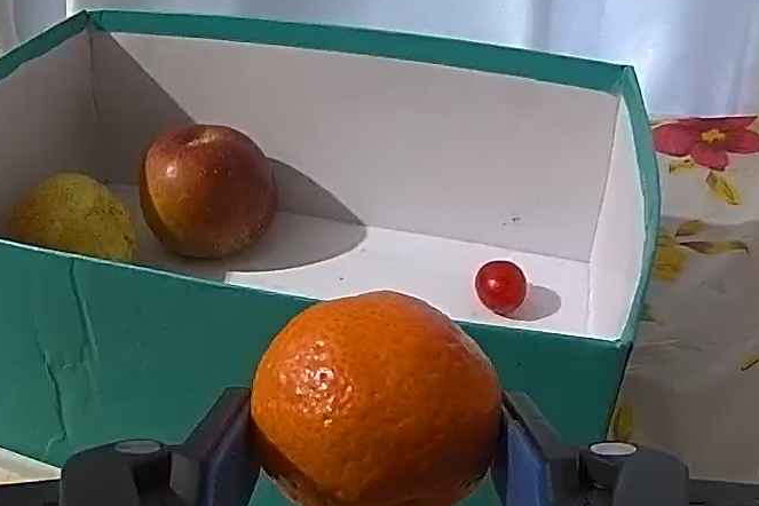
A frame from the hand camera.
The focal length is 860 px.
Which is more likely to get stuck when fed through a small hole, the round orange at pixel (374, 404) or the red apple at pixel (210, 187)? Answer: the red apple
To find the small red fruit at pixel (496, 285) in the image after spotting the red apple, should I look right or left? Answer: right
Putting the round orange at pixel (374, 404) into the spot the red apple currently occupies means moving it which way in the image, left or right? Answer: left
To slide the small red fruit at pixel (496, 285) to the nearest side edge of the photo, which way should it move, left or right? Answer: right
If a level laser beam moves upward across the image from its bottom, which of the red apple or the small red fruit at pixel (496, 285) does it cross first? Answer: the small red fruit
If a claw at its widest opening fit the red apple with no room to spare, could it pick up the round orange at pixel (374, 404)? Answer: yes
